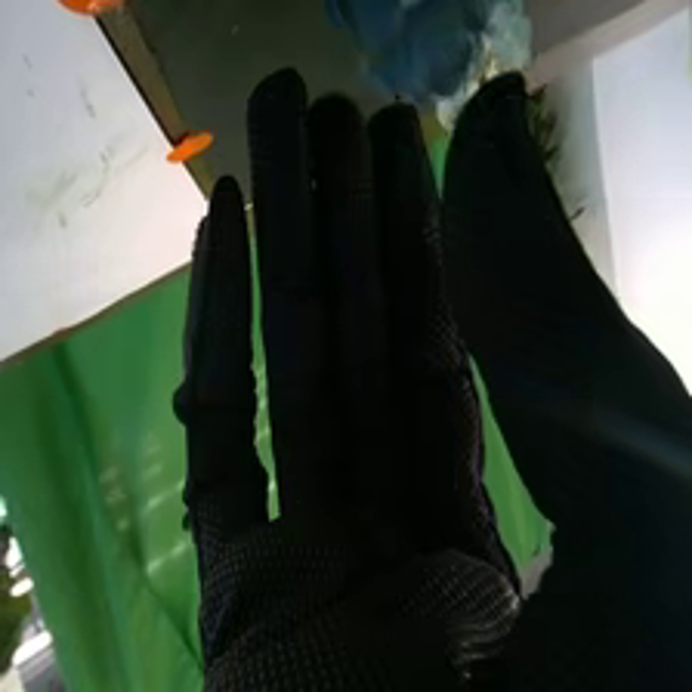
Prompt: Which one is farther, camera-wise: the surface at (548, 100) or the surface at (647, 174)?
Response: the surface at (548, 100)

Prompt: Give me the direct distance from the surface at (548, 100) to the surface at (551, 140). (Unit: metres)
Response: 0.15 meters

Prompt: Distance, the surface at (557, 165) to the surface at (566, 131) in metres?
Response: 0.13 meters

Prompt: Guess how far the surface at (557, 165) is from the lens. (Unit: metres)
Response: 2.35 meters

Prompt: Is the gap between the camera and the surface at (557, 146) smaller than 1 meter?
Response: no

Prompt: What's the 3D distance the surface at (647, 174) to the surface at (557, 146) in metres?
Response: 0.54 meters

